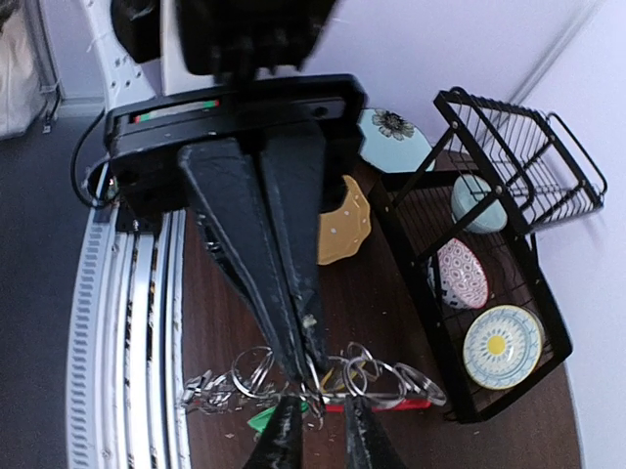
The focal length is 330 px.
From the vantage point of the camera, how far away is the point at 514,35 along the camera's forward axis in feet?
1.735

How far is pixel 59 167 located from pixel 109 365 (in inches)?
13.51

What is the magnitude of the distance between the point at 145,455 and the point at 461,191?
1.986 feet

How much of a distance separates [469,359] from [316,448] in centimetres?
25.4

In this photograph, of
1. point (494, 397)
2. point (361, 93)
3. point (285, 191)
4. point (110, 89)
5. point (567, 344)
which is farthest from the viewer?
point (567, 344)

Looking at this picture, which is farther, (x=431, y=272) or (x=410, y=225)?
(x=410, y=225)

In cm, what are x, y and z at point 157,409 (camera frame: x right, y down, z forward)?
(-19.1, 21.3, 32.7)

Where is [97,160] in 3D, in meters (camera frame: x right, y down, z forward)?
(-0.370, -0.119, 0.466)

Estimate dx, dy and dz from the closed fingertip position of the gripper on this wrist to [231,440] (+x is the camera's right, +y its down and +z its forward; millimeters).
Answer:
(-104, 194, 241)

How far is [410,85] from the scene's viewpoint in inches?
25.29

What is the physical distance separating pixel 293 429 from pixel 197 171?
0.075 meters

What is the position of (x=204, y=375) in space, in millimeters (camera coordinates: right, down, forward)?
(-133, 170, 352)

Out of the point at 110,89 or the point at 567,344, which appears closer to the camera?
the point at 110,89

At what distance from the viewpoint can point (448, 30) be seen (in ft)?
1.727

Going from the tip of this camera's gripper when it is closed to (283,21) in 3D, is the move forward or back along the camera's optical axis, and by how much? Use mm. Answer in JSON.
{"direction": "back", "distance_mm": 30}

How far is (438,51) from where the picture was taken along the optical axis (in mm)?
569

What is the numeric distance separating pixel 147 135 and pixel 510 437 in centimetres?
62.0

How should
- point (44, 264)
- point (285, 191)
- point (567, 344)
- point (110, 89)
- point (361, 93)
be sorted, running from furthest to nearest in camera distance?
point (567, 344)
point (44, 264)
point (110, 89)
point (361, 93)
point (285, 191)

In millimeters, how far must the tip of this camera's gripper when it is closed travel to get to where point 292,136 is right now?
86

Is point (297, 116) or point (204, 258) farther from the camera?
point (204, 258)

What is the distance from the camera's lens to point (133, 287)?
39.2cm

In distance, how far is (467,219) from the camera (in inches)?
14.02

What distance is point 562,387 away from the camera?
0.491m

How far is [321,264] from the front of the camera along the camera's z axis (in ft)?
1.597

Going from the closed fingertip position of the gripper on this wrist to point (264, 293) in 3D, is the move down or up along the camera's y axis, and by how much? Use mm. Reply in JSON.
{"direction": "up", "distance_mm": 37}

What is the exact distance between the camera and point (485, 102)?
1.317 ft

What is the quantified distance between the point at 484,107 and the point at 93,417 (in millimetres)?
657
